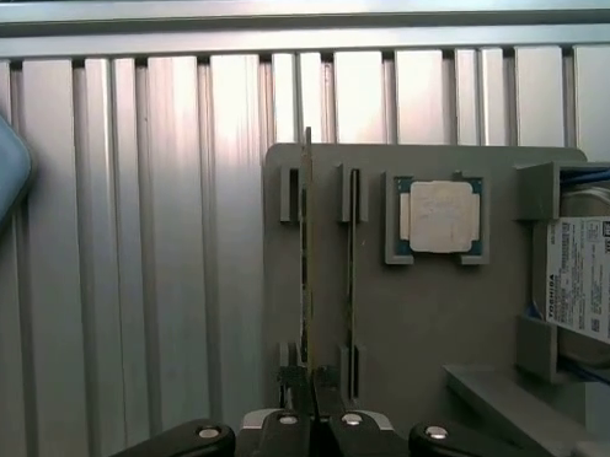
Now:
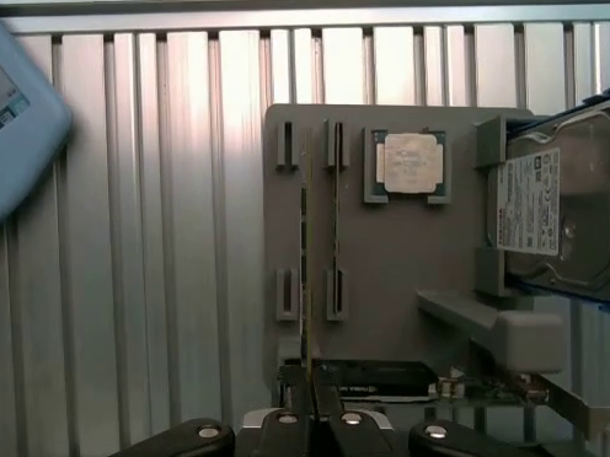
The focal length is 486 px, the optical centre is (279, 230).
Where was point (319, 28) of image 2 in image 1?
[330, 52]
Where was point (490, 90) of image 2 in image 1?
[533, 122]
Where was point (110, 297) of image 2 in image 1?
[80, 373]
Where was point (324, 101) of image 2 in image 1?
[335, 137]
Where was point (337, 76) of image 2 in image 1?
[351, 107]
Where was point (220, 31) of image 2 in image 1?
[212, 55]
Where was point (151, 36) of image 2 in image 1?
[129, 61]
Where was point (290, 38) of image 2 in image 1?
[296, 63]
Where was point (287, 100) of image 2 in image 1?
[291, 134]
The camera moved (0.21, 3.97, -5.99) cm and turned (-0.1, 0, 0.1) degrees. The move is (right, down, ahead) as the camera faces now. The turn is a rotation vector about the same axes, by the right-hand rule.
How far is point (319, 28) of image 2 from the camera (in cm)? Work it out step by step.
Match in image 1: (330, 52)
Lens distortion: small
Without the rotation = (330, 52) rotated by (0.1, 0, -0.1) degrees = (330, 51)
Parallax in y = 51 − 28 = 23 px
Pixels from centre = 51 − 230 = -179 px
Depth = (focal length × move down − pixels from centre × move ahead) / parallax = (486 × 3.97 − (-179) × (-5.99)) / 23 = (1929.42 − 1072.21) / 23 = 857.21 / 23 = 37.3 cm
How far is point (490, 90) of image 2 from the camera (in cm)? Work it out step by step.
Match in image 1: (533, 122)
Lens distortion: small
Without the rotation = (533, 122) rotated by (0.1, 0, -0.1) degrees = (533, 121)
Parallax in x = 533 − 490 = 43 px
Pixels from centre = 533 − 279 = 254 px
Depth = (focal length × move right − pixels from centre × move ahead) / parallax = (486 × 0.21 − 254 × (-5.99)) / 43 = (102.06 − (-1521.46)) / 43 = 1623.52 / 43 = 37.8 cm
